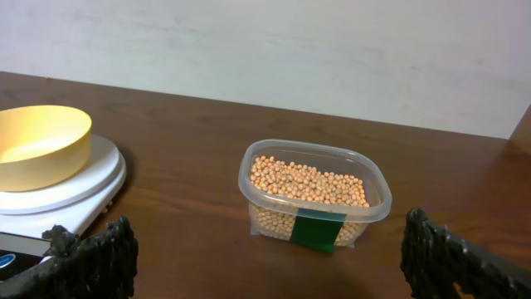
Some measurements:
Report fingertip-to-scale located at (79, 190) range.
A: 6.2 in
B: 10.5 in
B
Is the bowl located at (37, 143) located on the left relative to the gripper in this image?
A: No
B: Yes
B
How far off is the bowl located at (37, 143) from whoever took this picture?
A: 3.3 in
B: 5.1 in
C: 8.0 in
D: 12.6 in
D
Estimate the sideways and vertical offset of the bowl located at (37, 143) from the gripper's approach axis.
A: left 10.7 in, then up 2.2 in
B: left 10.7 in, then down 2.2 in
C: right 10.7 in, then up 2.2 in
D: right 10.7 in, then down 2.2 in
B
